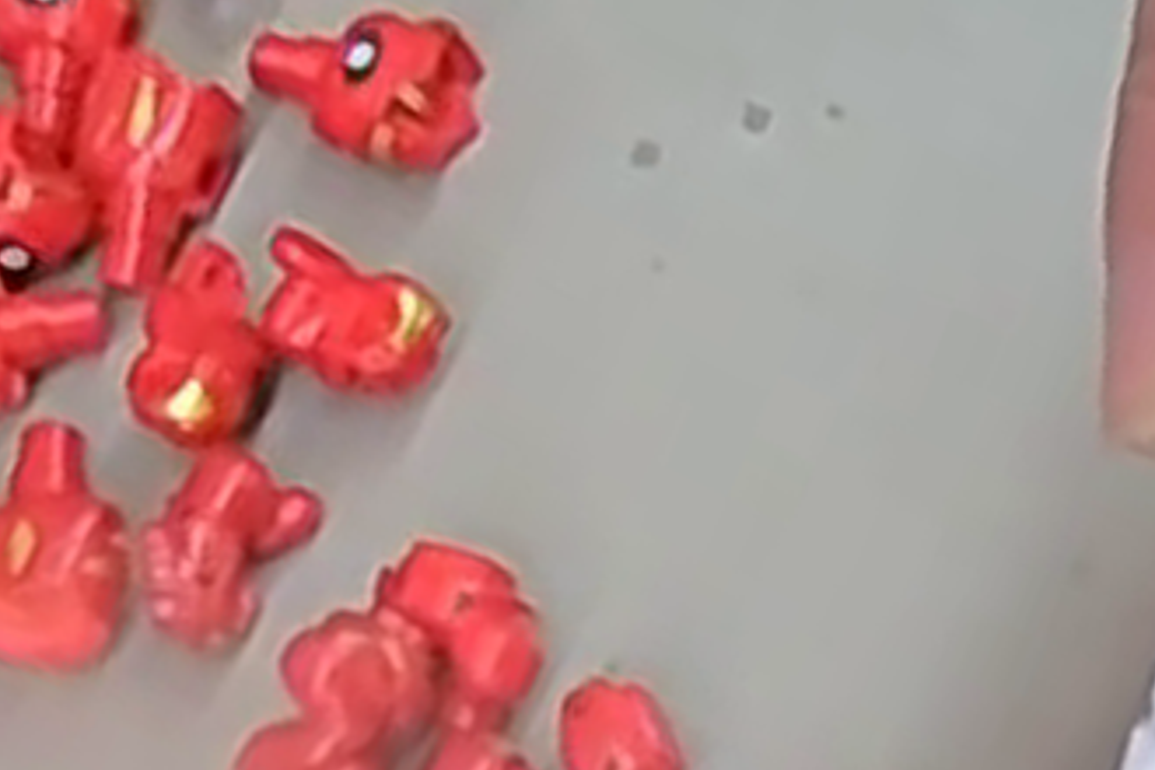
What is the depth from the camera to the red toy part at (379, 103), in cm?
29.3
